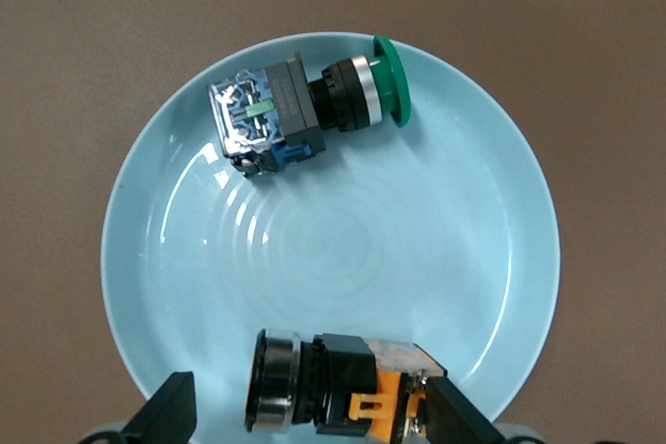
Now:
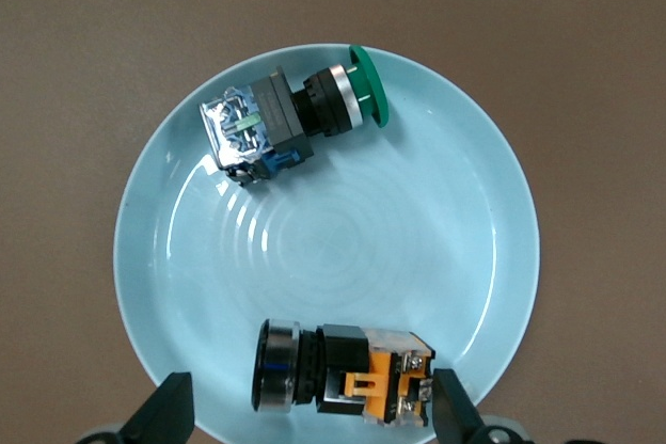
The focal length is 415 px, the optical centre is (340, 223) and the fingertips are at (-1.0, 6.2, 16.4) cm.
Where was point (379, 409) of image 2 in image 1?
[385, 432]
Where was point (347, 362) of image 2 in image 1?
[352, 381]
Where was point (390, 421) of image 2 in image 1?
out of view
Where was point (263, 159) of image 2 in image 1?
[272, 150]
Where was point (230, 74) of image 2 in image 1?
[243, 56]
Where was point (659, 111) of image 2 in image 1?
out of view
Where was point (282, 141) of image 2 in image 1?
[294, 132]
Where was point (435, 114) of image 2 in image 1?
[458, 117]
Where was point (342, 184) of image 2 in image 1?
[353, 183]
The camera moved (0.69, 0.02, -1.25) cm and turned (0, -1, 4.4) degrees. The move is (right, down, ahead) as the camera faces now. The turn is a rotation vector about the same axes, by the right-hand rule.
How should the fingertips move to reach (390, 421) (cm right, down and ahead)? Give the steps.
In image 1: out of view, so can't triangulate
Estimated depth ≈ 14.7 cm
Right of the camera = (x - centre x) * depth / focal length = (390 - 340) * 14.7 / 415 = 1.8 cm
Down from the camera = (y - centre y) * depth / focal length = (421 - 223) * 14.7 / 415 = 7.0 cm
Offset = (right, down, depth) - fingertips = (1.8, 7.0, 14.7) - (-1.0, 6.2, 16.4) = (2.8, 0.8, -1.7) cm
Between the fingers? maybe
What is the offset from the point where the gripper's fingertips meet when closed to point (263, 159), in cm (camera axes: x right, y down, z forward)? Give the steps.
In image 1: (272, 150)
Lens distortion: small
With the camera's turn undone = (272, 150) rotated by (0, 1, -4.4) degrees = (274, 155)
Disparity in x = 274 - 263 = 11 px
Pixels from centre = 274 - 340 = -66 px
Depth = (focal length * move right - pixels from centre * move ahead) / disparity = (415 * 0.69 - (-66) * (-1.25)) / 11 = (286.35 - 82.5) / 11 = 203.85 / 11 = 18.5 cm
Right of the camera = (x - centre x) * depth / focal length = (263 - 340) * 18.5 / 415 = -3.4 cm
Down from the camera = (y - centre y) * depth / focal length = (159 - 223) * 18.5 / 415 = -2.9 cm
Offset = (right, down, depth) - fingertips = (-3.4, -2.9, 18.5) - (-1.0, 6.2, 16.4) = (-2.4, -9.1, 2.1) cm
Between the fingers? no
